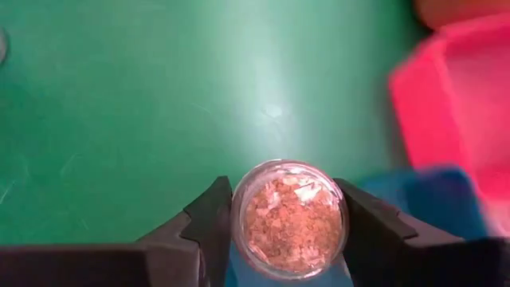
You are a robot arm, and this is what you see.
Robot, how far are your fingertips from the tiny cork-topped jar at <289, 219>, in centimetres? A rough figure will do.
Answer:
about 3 centimetres
